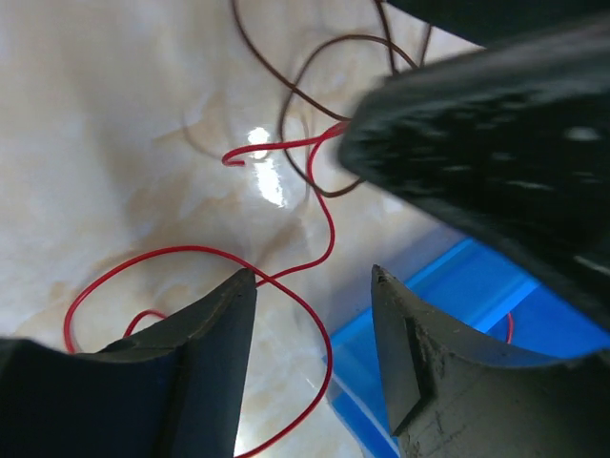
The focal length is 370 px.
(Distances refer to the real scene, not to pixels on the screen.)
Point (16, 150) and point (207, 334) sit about 0.076 metres from each other.
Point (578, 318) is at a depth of 0.212 metres.
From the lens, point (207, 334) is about 0.084 metres away.
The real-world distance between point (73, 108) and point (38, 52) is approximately 0.015 metres.
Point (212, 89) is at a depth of 0.124 metres.
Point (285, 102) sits 0.139 metres from the camera.
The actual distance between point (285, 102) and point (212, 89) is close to 0.028 metres.
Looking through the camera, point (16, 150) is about 0.102 metres away.
